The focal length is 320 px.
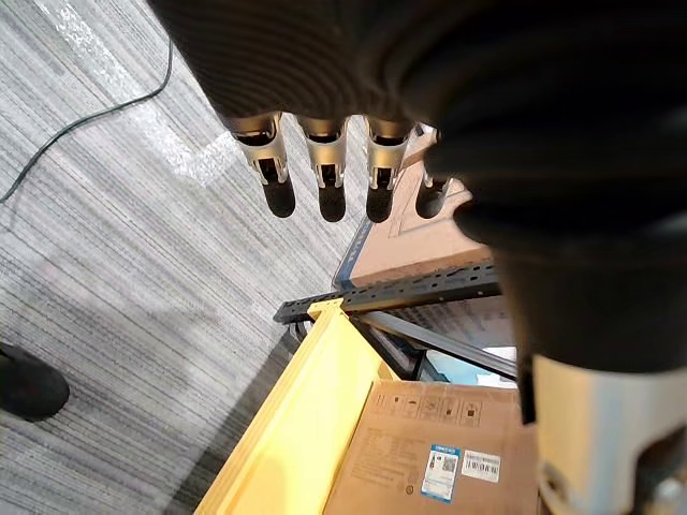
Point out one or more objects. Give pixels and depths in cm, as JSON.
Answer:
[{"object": "cardboard box", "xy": [409, 430], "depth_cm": 47.9}]

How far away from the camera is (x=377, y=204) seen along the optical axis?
171 mm

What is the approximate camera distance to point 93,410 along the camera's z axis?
0.475 m

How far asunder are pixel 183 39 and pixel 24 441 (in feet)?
1.965

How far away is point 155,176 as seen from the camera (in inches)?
23.66

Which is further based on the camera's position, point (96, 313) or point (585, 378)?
point (96, 313)

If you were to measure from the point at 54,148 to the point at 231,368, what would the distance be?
1.521ft

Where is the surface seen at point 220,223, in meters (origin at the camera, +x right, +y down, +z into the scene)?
(-0.272, -0.086, 0.671)

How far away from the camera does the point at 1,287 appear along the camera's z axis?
17.02 inches

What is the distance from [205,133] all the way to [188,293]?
1.123 feet

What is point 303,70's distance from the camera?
0.067m

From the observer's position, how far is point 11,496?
1.301ft

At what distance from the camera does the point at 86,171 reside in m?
0.529

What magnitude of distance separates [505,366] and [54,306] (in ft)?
2.141

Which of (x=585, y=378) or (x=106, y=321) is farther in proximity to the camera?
(x=106, y=321)

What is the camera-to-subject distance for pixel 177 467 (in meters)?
0.534

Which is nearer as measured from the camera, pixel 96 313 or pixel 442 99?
pixel 442 99

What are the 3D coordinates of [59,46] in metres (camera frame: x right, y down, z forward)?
(-0.489, -0.365, 0.535)
